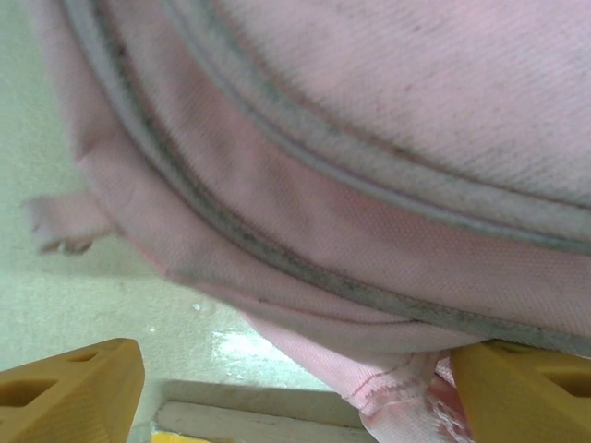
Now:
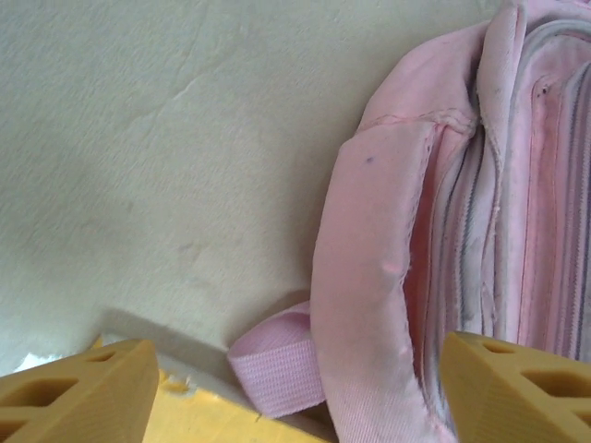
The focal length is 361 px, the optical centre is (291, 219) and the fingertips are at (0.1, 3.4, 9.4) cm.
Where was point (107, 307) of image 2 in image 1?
[157, 380]
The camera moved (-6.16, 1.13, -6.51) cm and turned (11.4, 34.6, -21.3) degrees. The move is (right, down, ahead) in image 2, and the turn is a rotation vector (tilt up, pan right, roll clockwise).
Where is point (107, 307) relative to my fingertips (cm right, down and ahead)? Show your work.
Same point in image 1: (157, 380)
Lens distortion: small
With the camera's turn undone = (157, 380) rotated by (-11.4, -34.6, 21.3) degrees = (-446, 468)
Shift in x = -446 − 107 = -553 px
Pixels from centre = -446 − 291 = -737 px
Depth = (focal length × move right − pixels from centre × move ahead) ÷ shift = (361 × (-6.16) − (-737) × (-6.51)) ÷ (-553) = (-2223.76 − 4797.87) ÷ (-553) = -7021.63 ÷ (-553) = 12.7 cm
Right of the camera = (x − centre x) × depth ÷ focal length = (107 − 291) × 12.7 ÷ 361 = -6.5 cm
Down from the camera = (y − centre y) × depth ÷ focal length = (307 − 219) × 12.7 ÷ 361 = 3.1 cm
Offset = (right, down, depth) − fingertips = (-6.5, 3.1, 12.7) − (0.1, 3.4, 9.4) = (-6.6, -0.3, 3.3) cm
Between the fingers? no
